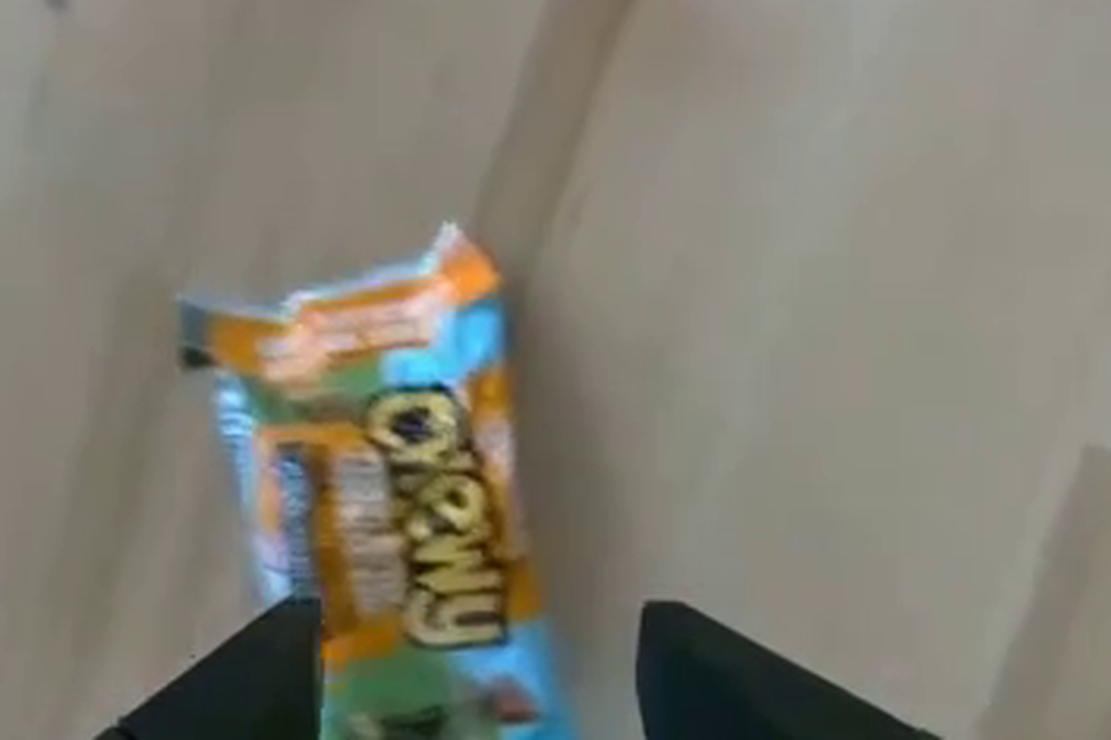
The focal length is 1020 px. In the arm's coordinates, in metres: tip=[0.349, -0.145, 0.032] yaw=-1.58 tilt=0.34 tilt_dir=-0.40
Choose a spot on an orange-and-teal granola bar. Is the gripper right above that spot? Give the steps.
Orange-and-teal granola bar: pixel (398, 502)
Spot straight below the gripper: (478, 637)
Gap right in the picture ≈ -0.009 m
Gap up in the picture ≈ 0.017 m
Picture right, in the arm's axes = (cos(yaw), sin(yaw)) = (cos(-1.58), sin(-1.58)) = (-0.009, -1.000)
Picture up, in the arm's axes = (-sin(yaw), cos(yaw)) = (1.000, -0.009)
Move = gap right × picture right + gap up × picture up = -0.009 × (-0.009, -1.000) + 0.017 × (1.000, -0.009) = (0.017, 0.009) m
Goal = tip + move = (0.349, -0.145) + (0.017, 0.009) = (0.366, -0.136) m
Distance to move = √(0.017² + 0.009²) = 0.019 m
Lined up (within 0.02 m)? 0.019 < 0.02, so yes
